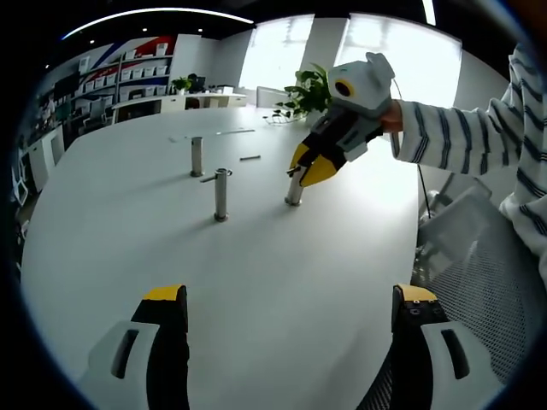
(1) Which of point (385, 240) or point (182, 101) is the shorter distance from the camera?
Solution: point (385, 240)
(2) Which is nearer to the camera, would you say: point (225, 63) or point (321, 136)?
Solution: point (321, 136)
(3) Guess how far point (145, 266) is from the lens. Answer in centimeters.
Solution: 13.2 centimeters
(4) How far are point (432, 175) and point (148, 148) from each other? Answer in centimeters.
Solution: 264.2 centimeters
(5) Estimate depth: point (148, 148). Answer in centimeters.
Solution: 33.8 centimeters
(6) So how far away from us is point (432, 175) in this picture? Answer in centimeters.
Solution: 172.8 centimeters
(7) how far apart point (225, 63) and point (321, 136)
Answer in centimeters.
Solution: 529.7 centimeters
